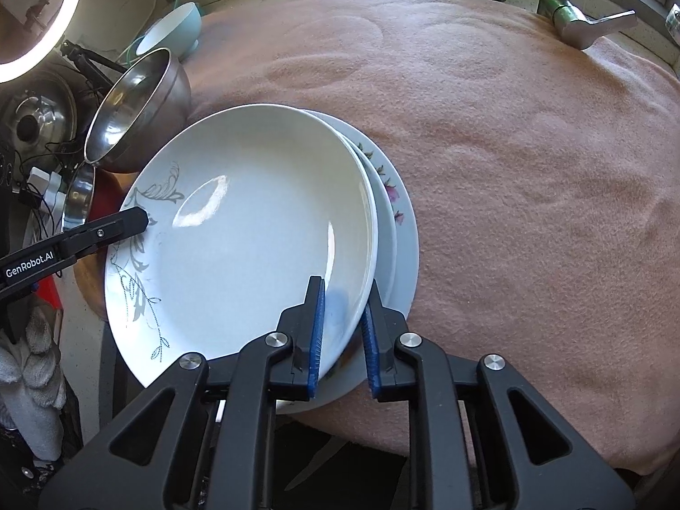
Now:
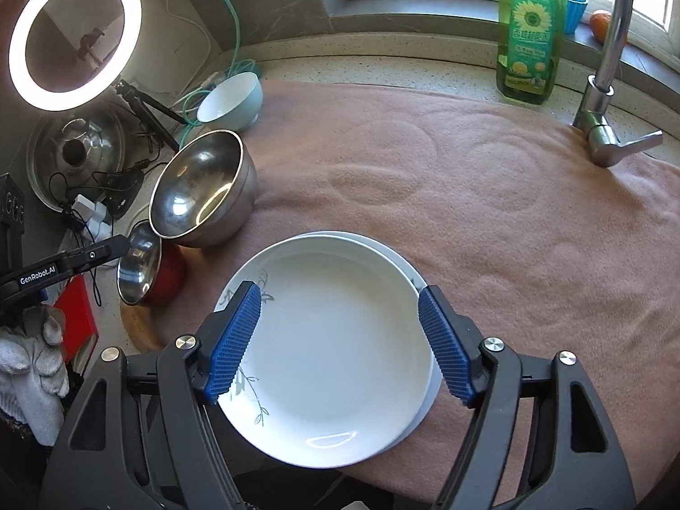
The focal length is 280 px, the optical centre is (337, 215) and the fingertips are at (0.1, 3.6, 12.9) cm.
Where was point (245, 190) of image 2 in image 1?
[172, 98]
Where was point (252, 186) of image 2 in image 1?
[183, 97]
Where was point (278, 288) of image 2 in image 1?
[191, 183]
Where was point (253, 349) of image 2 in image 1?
[158, 261]
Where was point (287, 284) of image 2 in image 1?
[203, 176]
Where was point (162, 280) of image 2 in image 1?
[97, 214]
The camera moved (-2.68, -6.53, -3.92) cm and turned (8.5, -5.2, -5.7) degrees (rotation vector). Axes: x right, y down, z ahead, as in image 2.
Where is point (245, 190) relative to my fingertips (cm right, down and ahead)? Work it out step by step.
Same point in image 1: (172, 98)
Lens distortion: too large to triangulate
Depth ≈ 27.2 cm
Right of the camera ≈ -9.3 cm
Down from the camera ≈ -2.6 cm
Offset = (right, down, depth) - fingertips = (-9.3, -2.6, 27.2) - (0.1, 3.6, 12.9) = (-9.4, -6.2, 14.3) cm
Would the fingertips close on that exact spot? no
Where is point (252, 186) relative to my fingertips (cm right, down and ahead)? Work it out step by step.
Same point in image 1: (183, 97)
Lens distortion: too large to triangulate
Depth ≈ 29.0 cm
Right of the camera ≈ -9.1 cm
Down from the camera ≈ -3.1 cm
Offset = (right, down, depth) - fingertips = (-9.1, -3.1, 29.0) - (0.1, 3.6, 12.9) = (-9.2, -6.7, 16.1) cm
Would the fingertips close on that exact spot? no
